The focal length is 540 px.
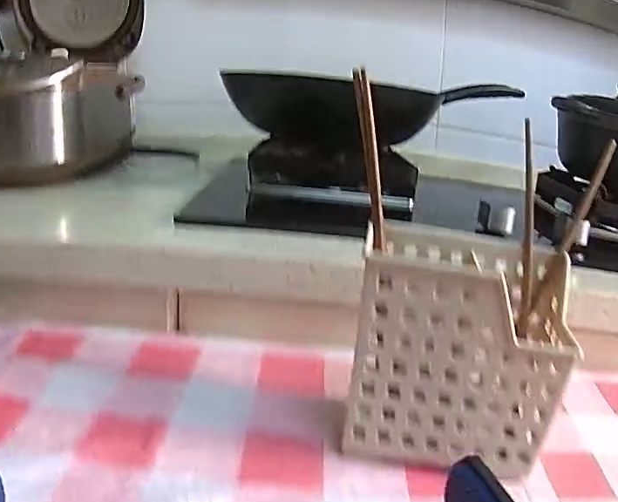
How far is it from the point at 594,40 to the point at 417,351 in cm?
97.8

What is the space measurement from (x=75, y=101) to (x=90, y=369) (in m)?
0.424

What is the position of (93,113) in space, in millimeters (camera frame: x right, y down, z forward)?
(-306, -208, 726)

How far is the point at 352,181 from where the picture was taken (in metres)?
0.688

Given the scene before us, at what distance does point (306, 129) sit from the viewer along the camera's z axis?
2.180 feet

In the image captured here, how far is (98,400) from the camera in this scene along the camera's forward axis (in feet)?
1.260

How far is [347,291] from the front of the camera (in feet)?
1.529

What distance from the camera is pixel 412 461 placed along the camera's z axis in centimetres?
34.7

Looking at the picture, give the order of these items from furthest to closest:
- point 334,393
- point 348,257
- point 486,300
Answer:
point 348,257 > point 334,393 > point 486,300

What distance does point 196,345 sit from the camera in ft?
1.596

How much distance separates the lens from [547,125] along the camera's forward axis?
1014 mm

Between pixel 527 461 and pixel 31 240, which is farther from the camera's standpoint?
pixel 31 240

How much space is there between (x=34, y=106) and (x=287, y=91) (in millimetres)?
332

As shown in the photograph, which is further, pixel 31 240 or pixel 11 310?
pixel 11 310

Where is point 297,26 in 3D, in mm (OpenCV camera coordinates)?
(-10, -425, 961)

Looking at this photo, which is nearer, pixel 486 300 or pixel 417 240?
pixel 486 300

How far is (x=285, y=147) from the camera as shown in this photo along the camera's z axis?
2.248ft

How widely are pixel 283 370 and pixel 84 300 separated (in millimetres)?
207

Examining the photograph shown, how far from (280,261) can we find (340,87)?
0.248 meters

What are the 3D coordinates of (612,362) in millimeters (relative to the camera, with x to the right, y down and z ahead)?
(330, 107, 504)

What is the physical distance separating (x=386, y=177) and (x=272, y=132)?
0.157 meters

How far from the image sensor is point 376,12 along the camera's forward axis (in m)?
0.952

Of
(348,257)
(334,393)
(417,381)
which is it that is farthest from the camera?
(348,257)
